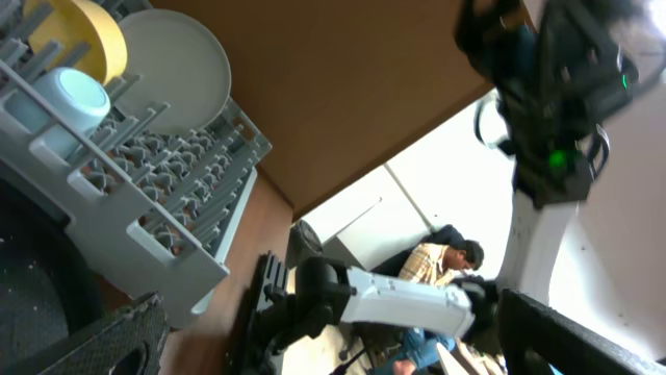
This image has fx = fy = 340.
the light blue cup approach depth from the jaw tips ... 26.2 cm
the light blue cup lateral offset relative to the gripper ... left by 25.3 cm
Tool tip up/down in camera frame to the light blue cup ... up
